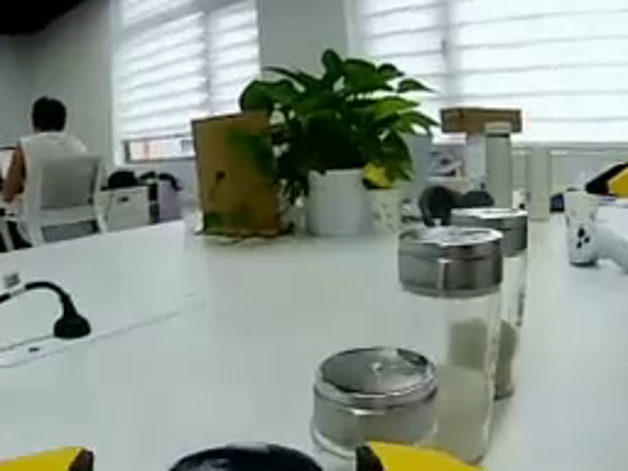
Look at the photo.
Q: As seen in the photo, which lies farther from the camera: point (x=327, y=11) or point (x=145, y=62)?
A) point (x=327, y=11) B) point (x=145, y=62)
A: B
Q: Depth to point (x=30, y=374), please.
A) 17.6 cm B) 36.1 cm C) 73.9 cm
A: B
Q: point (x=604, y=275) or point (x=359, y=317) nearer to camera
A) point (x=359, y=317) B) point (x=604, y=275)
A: A
